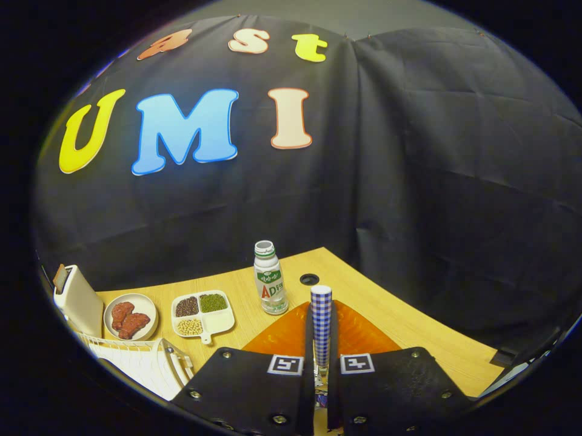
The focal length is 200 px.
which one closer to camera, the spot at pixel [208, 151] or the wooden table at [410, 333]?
The wooden table at [410, 333]

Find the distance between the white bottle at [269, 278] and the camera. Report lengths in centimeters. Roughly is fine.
36 cm

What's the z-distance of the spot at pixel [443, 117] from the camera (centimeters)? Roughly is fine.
46 cm

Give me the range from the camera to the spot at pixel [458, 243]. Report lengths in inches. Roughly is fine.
21 in

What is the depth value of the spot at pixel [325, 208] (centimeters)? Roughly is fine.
84 cm

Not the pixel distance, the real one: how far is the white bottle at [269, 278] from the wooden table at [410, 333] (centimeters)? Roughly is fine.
32 cm

